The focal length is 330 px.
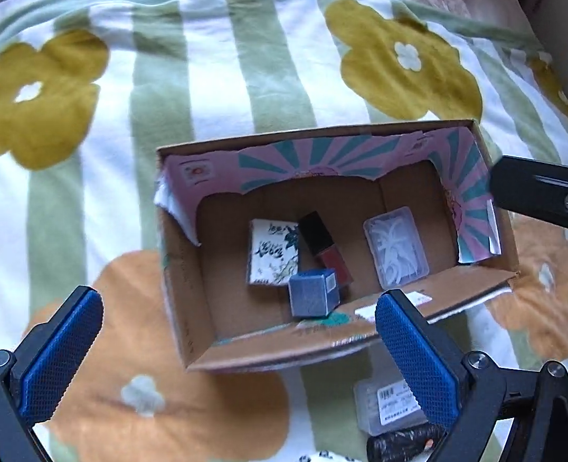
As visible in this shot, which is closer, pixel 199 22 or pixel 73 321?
pixel 73 321

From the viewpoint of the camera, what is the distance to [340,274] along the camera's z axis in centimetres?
32.2

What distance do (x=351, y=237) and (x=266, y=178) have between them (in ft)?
0.360

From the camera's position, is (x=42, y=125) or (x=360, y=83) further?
(x=360, y=83)

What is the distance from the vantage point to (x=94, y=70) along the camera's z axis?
0.351 meters

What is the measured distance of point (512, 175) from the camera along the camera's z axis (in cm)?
9.2

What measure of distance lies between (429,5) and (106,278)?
72.3 cm

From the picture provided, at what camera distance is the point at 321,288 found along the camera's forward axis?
28.4 cm

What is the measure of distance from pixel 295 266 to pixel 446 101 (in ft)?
1.122

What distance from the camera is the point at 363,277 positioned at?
0.338 metres

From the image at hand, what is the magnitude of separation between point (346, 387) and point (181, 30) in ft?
1.635

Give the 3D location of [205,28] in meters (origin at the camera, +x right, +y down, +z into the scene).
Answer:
(-0.106, -0.292, 0.393)

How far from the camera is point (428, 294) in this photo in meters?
0.281

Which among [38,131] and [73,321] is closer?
[73,321]

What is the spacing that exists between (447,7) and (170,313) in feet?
2.565

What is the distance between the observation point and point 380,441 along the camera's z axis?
27.4 centimetres

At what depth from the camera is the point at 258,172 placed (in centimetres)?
30.2

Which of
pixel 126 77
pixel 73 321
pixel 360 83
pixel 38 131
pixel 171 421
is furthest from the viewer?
pixel 360 83

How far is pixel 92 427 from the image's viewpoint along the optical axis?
0.241 m

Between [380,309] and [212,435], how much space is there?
9.98 inches

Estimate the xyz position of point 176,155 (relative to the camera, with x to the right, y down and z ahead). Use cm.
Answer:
(-8.6, -6.1, 24.7)

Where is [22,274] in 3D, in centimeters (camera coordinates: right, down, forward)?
(-27.6, 5.5, 26.4)

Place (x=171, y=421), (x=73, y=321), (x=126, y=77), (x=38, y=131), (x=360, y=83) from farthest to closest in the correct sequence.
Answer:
1. (x=360, y=83)
2. (x=126, y=77)
3. (x=38, y=131)
4. (x=171, y=421)
5. (x=73, y=321)
